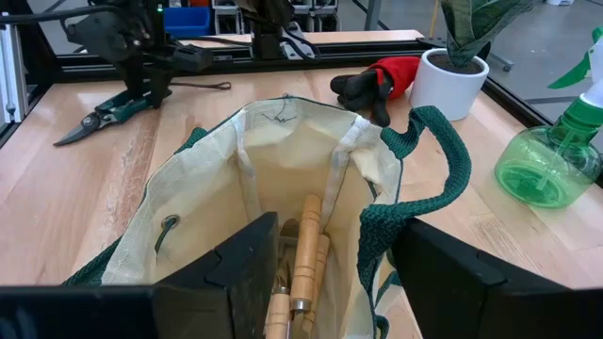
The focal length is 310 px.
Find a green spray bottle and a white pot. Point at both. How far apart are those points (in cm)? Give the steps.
Green spray bottle: pixel (547, 169), depth ≈ 32.2 cm
White pot: pixel (445, 89), depth ≈ 43.4 cm
Difference in the image plane ≈ 12.8 cm
Depth difference = 43.4 - 32.2 = 11.2 cm
Distance = sqrt(difference in the image plane^2 + depth difference^2) = sqrt(12.8^2 + 11.2^2) = 17.0 cm
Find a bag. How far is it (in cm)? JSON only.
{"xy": [296, 147], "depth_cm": 20.3}
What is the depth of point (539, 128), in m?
0.342
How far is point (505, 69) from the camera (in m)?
2.555
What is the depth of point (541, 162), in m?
0.326
